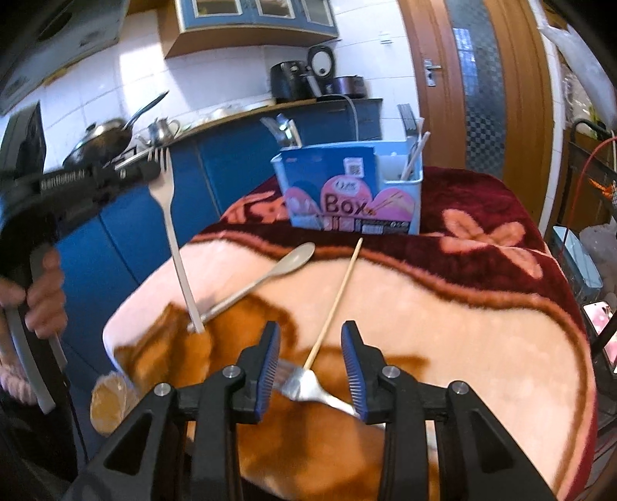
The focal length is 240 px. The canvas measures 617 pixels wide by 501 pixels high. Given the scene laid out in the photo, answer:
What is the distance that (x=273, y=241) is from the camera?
12.67 inches

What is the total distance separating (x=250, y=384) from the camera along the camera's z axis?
0.234ft

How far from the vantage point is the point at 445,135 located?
109.9 cm

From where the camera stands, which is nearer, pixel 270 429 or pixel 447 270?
pixel 270 429

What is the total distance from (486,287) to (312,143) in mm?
1033

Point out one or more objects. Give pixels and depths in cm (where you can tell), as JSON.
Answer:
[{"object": "phone", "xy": [600, 324]}, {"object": "metal fork", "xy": [309, 385], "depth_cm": 15.3}, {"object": "beige spoon", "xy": [270, 274], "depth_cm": 26.5}, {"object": "wooden chopstick", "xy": [336, 301], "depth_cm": 21.5}, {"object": "light-blue utensil box", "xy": [351, 189], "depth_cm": 26.4}, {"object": "beige plastic fork", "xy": [170, 216]}]

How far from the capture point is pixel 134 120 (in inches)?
21.45

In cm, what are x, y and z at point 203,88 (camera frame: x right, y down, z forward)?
(-58.6, -99.2, 92.5)

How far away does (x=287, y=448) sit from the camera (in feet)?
0.396

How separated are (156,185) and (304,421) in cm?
22.0

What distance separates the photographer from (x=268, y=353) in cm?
9.0

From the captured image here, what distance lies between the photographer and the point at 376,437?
0.117 meters

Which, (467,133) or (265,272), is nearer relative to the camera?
(265,272)

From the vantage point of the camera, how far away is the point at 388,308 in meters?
0.197

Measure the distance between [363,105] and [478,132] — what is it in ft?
2.377

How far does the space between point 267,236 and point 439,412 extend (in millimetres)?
309

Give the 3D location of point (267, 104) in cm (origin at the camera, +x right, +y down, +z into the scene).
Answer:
(-21.4, -84.3, 99.9)

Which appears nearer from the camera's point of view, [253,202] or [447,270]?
[447,270]
